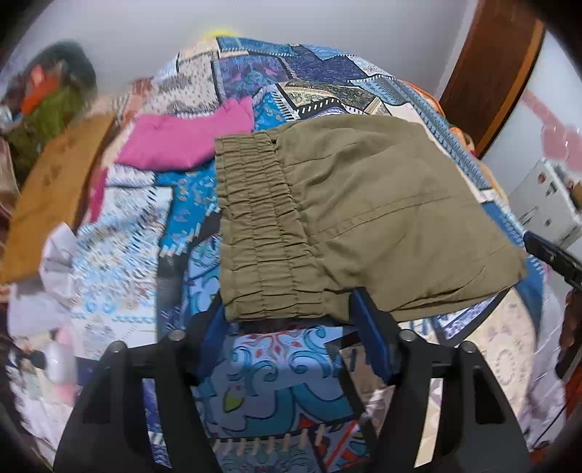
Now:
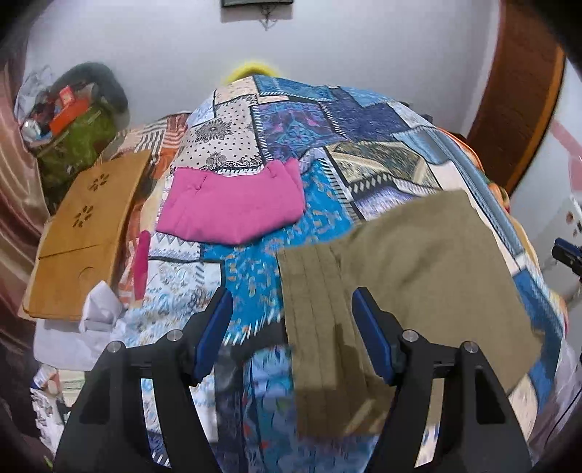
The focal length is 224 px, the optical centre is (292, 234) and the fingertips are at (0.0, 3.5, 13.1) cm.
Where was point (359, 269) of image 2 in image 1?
[294, 143]
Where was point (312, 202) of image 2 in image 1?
[260, 124]
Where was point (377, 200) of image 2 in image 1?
[322, 114]
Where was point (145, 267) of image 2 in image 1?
[101, 196]
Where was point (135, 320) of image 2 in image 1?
[84, 237]
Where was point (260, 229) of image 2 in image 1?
[210, 151]
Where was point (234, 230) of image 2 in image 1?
[186, 156]
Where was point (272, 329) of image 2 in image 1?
[210, 220]
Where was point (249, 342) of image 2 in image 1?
[190, 245]
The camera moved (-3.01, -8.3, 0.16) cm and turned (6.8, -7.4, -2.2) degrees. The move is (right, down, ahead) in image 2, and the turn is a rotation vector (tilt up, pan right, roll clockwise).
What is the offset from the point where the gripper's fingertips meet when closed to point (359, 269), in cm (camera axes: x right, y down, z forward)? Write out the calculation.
Match in image 1: (294, 143)
Lens distortion: small
Corrected for the turn = (294, 143) rotated by (-6.8, 7.4, 2.2) degrees = (325, 173)
Parallax in y = 173 − 269 = -96 px
Pixels from centre = 173 − 234 = -61 px
Depth = (focal length × move down − pixels from centre × move ahead) ÷ parallax = (224 × (-8.3) − (-61) × 0.16) ÷ (-96) = (-1859.2 − (-9.76)) ÷ (-96) = -1849.44 ÷ (-96) = 19.3 cm
Right of the camera ≈ 6.0 cm
Down from the camera ≈ 3.2 cm
Offset = (right, down, depth) − fingertips = (6.0, 3.2, 19.3) − (0.0, 3.5, 13.1) = (6.0, -0.3, 6.2) cm
If I closed now, would that point be between the fingertips? no
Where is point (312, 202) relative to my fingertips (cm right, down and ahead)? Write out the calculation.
Match in image 1: (260, 124)
Lens distortion: too large to triangulate
Depth by eye ≈ 32.4 cm
Right of the camera = (x − centre x) × depth ÷ focal length = (312 − 292) × 32.4 ÷ 224 = 2.9 cm
Down from the camera = (y − centre y) × depth ÷ focal length = (202 − 234) × 32.4 ÷ 224 = -4.6 cm
Offset = (right, down, depth) − fingertips = (2.9, -4.6, 32.4) − (0.0, 3.5, 13.1) = (2.9, -8.1, 19.3) cm
If I closed now, would that point be between the fingertips? no
